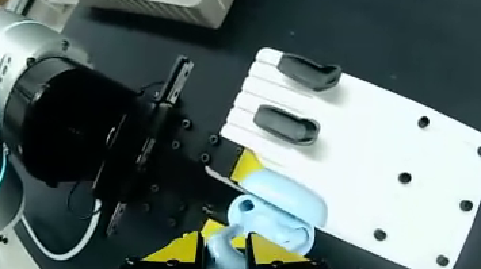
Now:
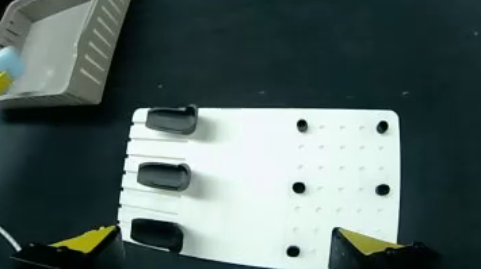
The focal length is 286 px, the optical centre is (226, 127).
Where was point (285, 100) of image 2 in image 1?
[412, 93]
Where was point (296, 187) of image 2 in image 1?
[402, 176]
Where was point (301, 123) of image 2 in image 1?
[423, 120]
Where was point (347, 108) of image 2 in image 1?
[460, 121]
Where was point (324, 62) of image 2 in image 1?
[452, 71]
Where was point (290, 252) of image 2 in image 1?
[377, 234]
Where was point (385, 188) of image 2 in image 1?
[469, 205]
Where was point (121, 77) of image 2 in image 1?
[246, 11]
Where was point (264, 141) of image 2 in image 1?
[387, 123]
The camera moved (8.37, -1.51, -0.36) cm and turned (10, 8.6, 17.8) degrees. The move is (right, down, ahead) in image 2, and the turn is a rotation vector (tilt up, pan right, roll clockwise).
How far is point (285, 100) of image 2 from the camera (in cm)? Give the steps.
Match in image 1: (412, 93)
Lens distortion: too large to triangulate
Depth by eye ≈ 29.9 cm
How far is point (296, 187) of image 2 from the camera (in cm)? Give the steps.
Match in image 1: (402, 176)
Lens distortion: too large to triangulate
Depth by eye ≈ 25.5 cm
